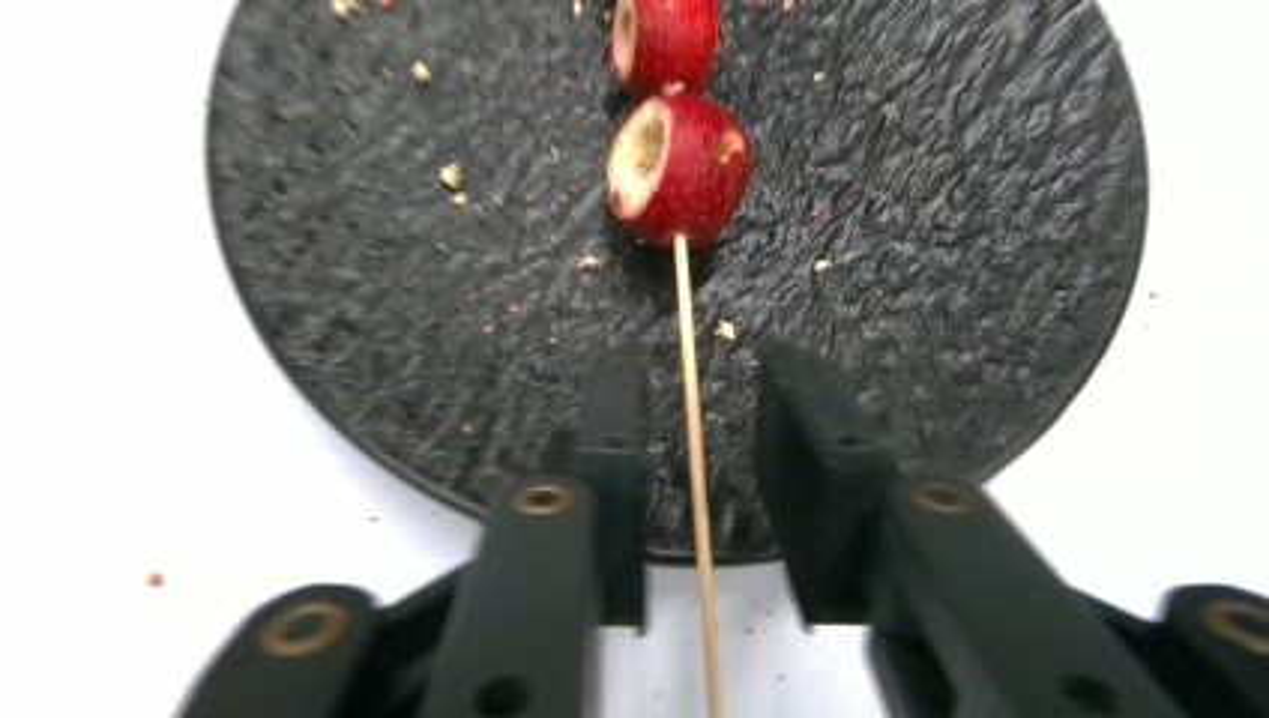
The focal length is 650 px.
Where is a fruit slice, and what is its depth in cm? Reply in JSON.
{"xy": [680, 160], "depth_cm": 12.3}
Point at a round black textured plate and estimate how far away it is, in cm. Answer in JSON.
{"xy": [935, 112], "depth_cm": 15.9}
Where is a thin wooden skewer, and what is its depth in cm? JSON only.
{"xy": [680, 240], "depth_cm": 12.8}
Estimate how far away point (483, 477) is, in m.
0.118
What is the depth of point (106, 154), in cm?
15.9
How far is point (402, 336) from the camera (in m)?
0.130
